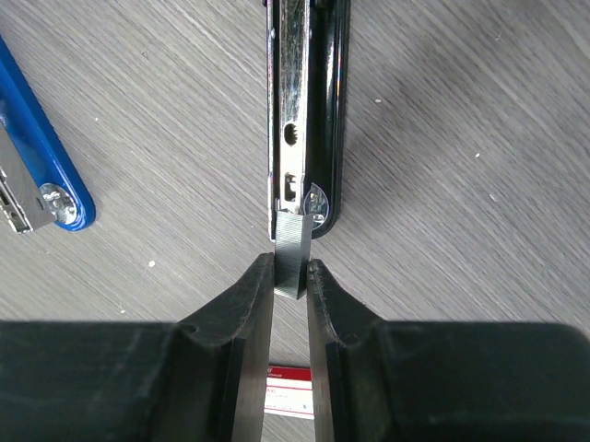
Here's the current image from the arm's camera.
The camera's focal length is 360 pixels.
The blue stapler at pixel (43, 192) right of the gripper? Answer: Nope
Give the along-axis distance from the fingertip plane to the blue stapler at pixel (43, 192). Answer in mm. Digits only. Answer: 74
